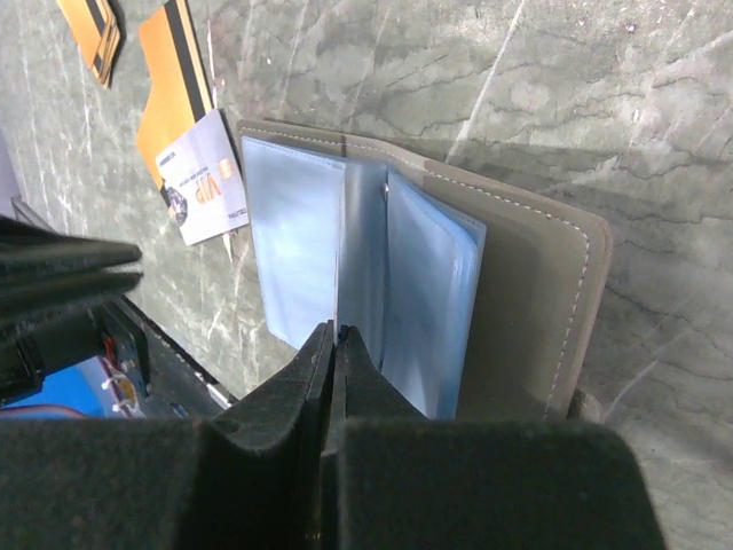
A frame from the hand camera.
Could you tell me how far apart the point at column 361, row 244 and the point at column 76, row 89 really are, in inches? 12
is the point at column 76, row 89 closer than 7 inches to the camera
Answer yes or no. No
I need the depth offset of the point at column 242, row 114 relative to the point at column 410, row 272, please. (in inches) 2
